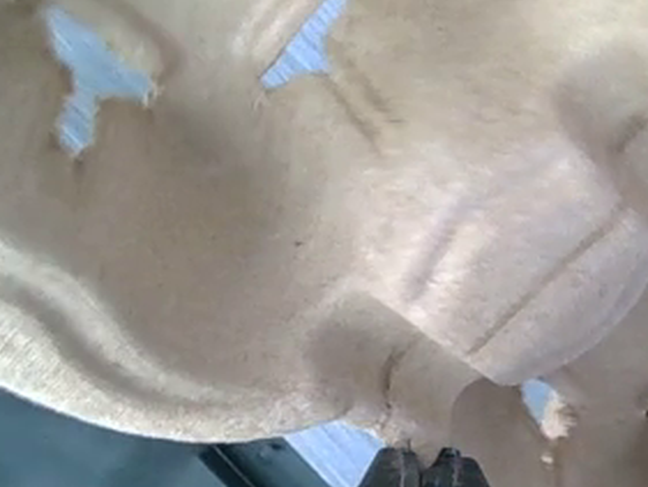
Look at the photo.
i need the depth for the spot at pixel column 513, row 12 13.1cm, roughly.
distance from camera to the spot at pixel column 473, row 481? The spot at pixel column 473, row 481 sits about 12.0cm away.
How far are the spot at pixel column 473, row 481 and the spot at pixel column 370, row 414 from each other? My estimate is 2.4cm.
What's the distance from my viewpoint to the spot at pixel column 370, row 414? 13.9cm, roughly.
Please tell me the depth of the spot at pixel column 549, row 141 as seen from the camera. Estimated at 12.8cm.
Can you measure the spot at pixel column 513, row 12 to the spot at pixel column 584, row 70? Around 1.3cm.
Depth reading at the spot at pixel column 596, row 15? Around 12.6cm.
